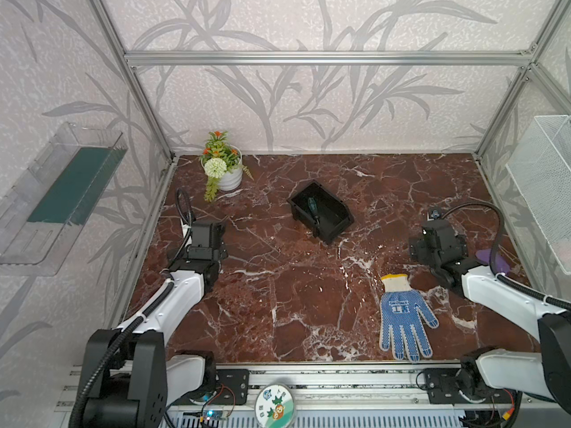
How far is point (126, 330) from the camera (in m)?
0.449
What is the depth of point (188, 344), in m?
0.814
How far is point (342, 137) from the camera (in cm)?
122.9
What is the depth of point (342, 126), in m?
1.200
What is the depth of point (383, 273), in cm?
93.8
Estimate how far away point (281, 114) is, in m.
1.149
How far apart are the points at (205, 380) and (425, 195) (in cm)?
83.3
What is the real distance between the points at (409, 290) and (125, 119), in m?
0.981
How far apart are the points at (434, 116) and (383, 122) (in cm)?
17.8
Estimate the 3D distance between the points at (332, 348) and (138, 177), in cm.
80.9
